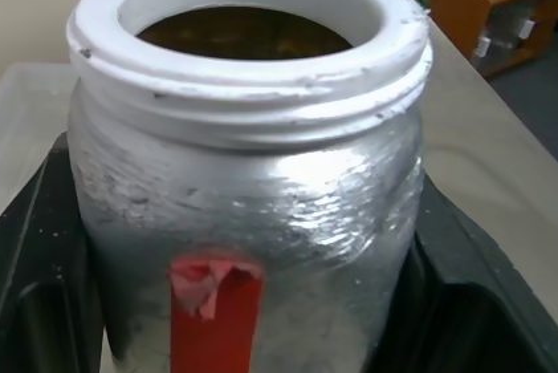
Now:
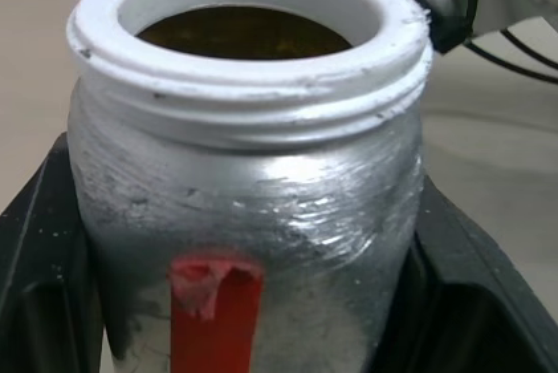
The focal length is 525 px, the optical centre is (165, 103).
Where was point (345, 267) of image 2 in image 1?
on the gripper
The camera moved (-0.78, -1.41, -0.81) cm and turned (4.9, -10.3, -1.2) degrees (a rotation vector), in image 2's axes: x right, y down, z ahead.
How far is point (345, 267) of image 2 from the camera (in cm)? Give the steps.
In image 1: it moves with the camera, so can't triangulate
Depth by eye ≈ 5.7 cm
